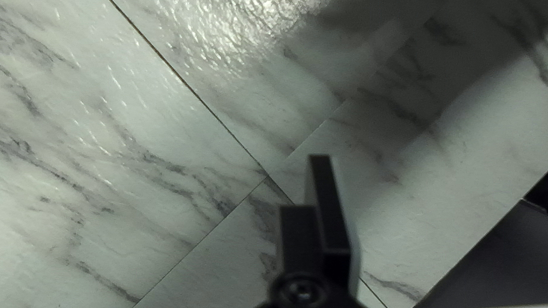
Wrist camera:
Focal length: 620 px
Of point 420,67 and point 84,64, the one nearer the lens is point 84,64.
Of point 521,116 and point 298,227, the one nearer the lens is point 298,227.
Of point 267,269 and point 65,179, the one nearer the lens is point 65,179.
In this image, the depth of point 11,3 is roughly 28.7 centimeters.
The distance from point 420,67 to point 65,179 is 21.9 centimeters.
